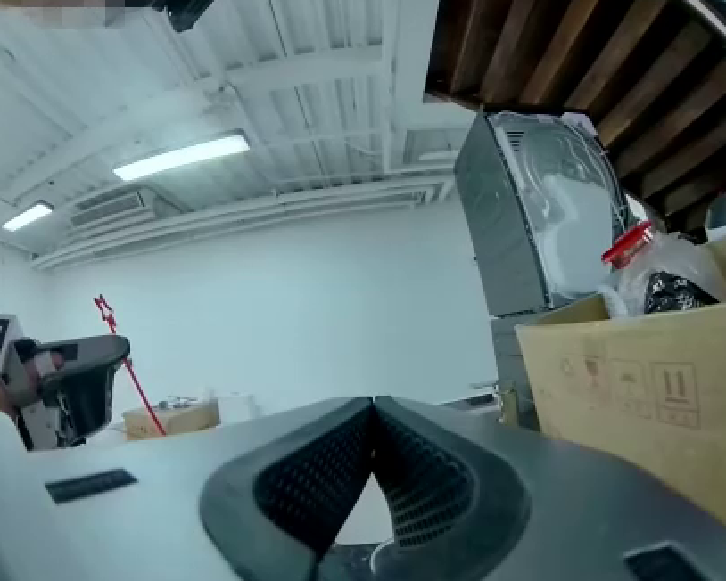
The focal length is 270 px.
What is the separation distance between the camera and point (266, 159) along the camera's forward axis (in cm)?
235.2

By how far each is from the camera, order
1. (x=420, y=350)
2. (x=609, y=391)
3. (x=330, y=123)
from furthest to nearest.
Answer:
(x=420, y=350) → (x=330, y=123) → (x=609, y=391)

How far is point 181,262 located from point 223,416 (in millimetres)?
1906

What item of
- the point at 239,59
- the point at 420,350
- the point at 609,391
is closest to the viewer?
the point at 609,391

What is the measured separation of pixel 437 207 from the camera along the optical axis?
2.876 metres

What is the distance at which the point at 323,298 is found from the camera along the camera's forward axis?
9.231ft

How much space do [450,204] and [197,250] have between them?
3.112 metres

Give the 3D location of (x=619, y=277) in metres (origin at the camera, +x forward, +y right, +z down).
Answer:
(0.431, 0.543, -0.017)

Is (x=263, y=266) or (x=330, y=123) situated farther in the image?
(x=263, y=266)

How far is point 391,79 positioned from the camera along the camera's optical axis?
138.2 cm

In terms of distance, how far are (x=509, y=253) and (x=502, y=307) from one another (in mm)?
250

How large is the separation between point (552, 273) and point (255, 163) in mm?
2638

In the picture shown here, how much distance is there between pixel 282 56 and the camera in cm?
134.5

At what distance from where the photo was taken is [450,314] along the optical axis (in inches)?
105.56

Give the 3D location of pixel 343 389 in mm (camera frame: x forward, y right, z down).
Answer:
(2649, -201, 1001)

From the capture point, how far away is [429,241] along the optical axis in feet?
9.258

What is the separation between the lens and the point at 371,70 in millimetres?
1351

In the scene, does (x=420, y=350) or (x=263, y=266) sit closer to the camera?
(x=420, y=350)

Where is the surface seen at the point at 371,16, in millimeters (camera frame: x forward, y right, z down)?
(1125, 33, -1610)

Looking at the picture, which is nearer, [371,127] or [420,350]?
[371,127]

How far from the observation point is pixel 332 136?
6.577 ft

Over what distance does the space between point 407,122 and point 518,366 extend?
178.2 cm

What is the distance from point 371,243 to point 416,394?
1646 mm
